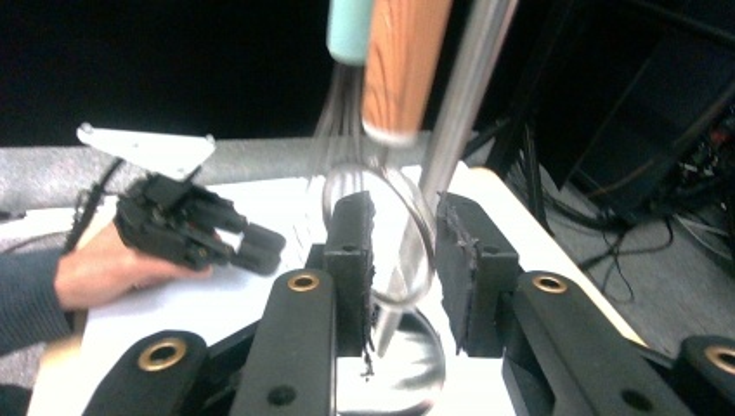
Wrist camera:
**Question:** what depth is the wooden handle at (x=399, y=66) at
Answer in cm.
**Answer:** 11.9 centimetres

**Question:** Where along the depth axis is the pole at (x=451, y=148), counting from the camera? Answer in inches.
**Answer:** 7.1 inches

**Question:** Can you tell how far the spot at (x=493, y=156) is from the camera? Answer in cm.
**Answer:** 154.0 centimetres

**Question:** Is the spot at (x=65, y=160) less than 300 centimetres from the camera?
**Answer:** yes

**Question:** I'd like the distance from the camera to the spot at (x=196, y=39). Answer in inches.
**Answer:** 39.8 inches

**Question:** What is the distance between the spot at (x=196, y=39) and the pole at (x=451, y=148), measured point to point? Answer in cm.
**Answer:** 106.2 centimetres

